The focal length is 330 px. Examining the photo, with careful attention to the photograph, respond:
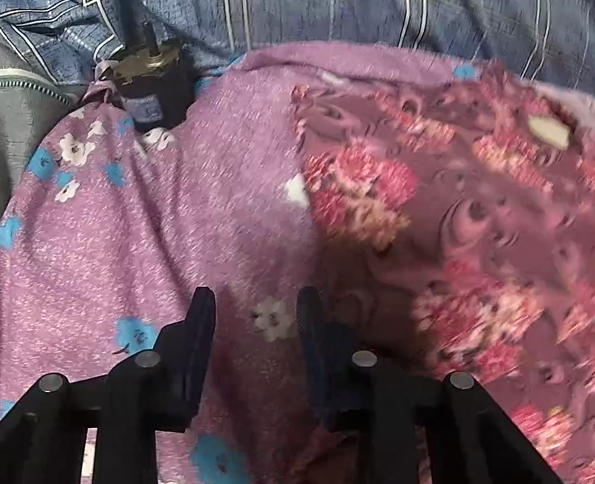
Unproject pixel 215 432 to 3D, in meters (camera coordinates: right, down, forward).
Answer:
(-0.030, 0.079, 0.116)

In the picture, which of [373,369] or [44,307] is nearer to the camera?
[373,369]

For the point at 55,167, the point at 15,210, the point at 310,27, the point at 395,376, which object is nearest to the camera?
the point at 395,376

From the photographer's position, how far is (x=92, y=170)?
175 millimetres

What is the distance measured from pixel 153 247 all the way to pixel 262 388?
0.282 ft

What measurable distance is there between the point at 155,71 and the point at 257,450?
0.743ft

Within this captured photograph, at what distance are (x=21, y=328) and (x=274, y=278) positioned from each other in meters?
0.137

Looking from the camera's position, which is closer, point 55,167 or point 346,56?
point 55,167

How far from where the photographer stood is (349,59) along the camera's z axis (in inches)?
8.52

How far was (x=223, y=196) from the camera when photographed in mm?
176

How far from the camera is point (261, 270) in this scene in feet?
0.504

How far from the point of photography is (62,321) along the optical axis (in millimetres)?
129

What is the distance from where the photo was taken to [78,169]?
0.176 m

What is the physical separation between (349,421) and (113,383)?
0.056 m

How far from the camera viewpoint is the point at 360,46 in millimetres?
210

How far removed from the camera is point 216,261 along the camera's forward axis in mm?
155

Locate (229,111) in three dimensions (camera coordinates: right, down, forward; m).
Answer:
(-0.046, -0.089, 0.209)
